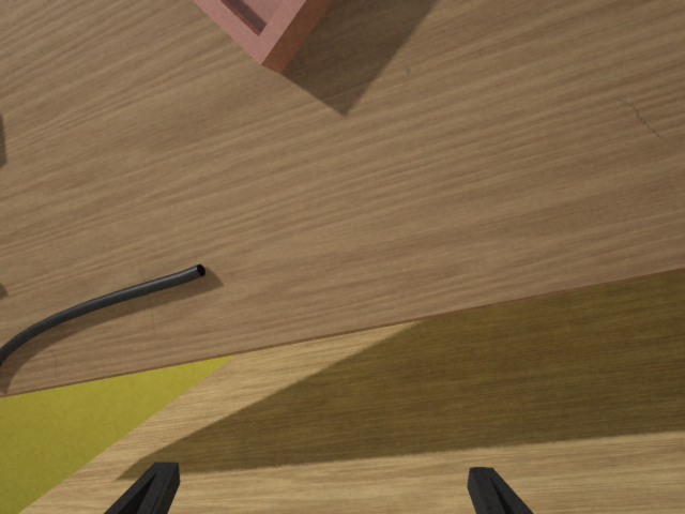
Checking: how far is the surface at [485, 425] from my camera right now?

0.28 m.

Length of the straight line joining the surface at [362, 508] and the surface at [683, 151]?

0.20 m.

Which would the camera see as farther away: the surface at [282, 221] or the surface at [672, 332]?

The surface at [672, 332].

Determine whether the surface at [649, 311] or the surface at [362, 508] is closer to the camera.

The surface at [362, 508].

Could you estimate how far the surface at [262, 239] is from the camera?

0.20 m.

